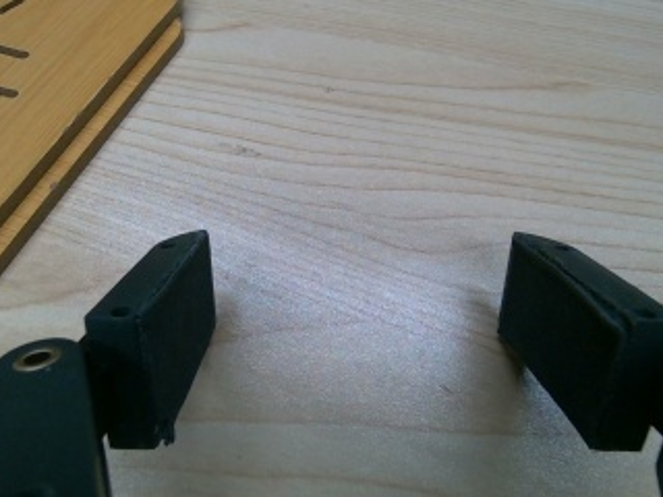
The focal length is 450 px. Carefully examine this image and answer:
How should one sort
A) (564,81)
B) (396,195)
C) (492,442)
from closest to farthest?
(492,442) → (396,195) → (564,81)

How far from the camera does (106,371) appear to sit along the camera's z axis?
6.6 cm

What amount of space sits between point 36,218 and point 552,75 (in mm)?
159

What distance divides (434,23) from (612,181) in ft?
0.26

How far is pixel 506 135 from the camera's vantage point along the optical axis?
134 millimetres

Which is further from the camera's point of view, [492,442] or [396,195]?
[396,195]

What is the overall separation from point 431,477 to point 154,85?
132 millimetres

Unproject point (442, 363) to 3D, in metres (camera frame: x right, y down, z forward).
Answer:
(0.025, 0.026, 0.102)

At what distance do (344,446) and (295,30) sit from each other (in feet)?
0.43

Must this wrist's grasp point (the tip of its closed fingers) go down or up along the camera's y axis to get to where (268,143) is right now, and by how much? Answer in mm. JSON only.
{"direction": "up", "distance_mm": 37}

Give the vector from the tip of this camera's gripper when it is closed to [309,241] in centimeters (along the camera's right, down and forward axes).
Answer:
(-1.2, -0.8, 0.3)

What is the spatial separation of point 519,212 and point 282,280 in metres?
0.07

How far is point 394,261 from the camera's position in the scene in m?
0.11

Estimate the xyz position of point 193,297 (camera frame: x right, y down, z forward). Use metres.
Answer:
(-0.026, 0.009, 0.083)

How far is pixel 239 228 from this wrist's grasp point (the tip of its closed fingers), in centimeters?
3.3

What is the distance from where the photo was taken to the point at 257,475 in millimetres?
90

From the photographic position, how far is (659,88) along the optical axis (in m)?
0.14

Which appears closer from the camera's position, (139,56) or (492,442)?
(492,442)

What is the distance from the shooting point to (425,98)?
140 mm

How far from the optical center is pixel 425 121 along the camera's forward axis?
13.6 cm

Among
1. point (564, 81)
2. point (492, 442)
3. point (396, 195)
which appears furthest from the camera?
point (564, 81)

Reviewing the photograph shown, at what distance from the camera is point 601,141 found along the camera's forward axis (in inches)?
5.27

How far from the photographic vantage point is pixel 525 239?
0.08m

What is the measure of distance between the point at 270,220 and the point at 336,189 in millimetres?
20

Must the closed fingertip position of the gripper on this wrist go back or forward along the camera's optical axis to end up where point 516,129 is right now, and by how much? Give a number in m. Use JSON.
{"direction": "forward", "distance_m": 0.023}

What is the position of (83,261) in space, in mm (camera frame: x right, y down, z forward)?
(-62, 3, 110)

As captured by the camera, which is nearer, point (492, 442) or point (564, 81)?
point (492, 442)
